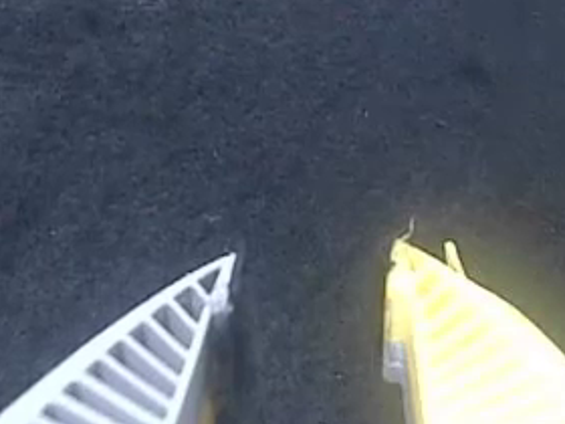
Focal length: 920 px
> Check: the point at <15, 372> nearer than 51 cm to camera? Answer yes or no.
yes
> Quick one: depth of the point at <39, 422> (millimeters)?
101 mm
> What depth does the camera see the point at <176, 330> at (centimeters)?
12.2 cm
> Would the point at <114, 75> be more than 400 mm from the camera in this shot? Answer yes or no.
no
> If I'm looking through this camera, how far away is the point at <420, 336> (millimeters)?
115 mm
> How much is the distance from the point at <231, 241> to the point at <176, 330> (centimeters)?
12.5 cm
